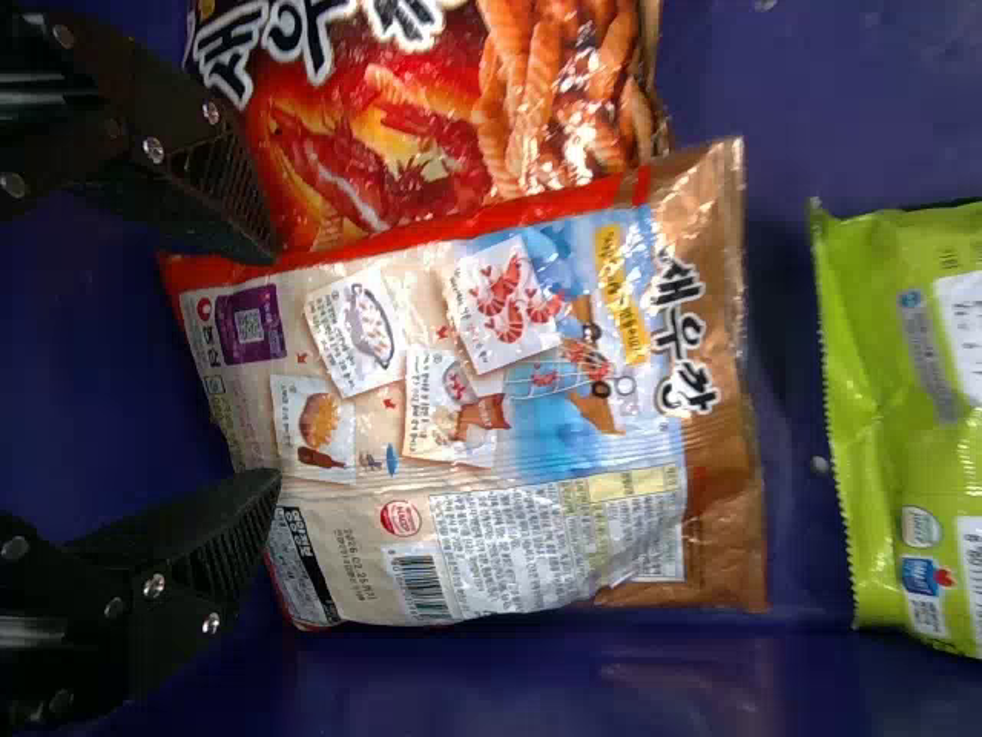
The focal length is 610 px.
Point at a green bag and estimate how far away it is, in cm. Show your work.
Location: (921, 430)
Opposite edges: (895, 209), (895, 627)
Span in pixels = 627 - 209 = 418 px
True span: about 13.6 cm
Depth = focal length * true span / span in pixels = 610 * 13.6 / 418 = 19.8 cm
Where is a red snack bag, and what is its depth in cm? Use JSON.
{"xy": [444, 108], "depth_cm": 21.4}
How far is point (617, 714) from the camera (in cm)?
18.3
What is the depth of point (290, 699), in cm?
21.3
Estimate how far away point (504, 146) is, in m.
0.21
